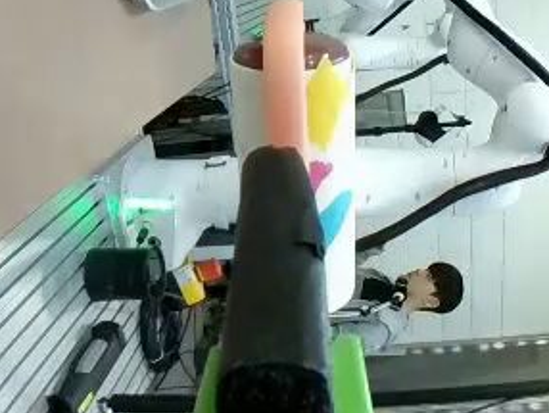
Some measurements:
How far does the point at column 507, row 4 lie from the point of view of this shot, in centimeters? 379.4
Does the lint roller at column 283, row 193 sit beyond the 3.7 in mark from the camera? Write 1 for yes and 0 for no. 1
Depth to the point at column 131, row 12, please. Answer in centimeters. 83.2
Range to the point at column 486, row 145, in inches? 41.1
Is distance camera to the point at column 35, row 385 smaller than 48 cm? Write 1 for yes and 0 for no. 0
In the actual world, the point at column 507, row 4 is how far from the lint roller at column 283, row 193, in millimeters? 4052
